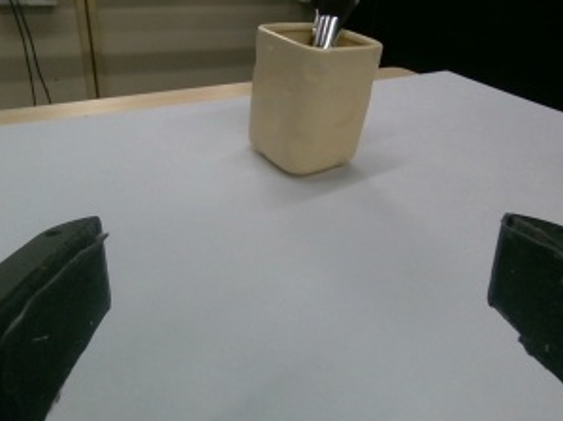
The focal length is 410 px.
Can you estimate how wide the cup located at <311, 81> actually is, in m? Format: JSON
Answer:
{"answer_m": 0.096}
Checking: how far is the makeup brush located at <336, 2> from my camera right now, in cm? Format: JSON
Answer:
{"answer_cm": 33.8}
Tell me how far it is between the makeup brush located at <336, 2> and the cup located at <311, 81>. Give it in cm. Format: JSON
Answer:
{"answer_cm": 9.2}
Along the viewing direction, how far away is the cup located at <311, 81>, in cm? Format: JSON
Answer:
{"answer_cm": 29.8}
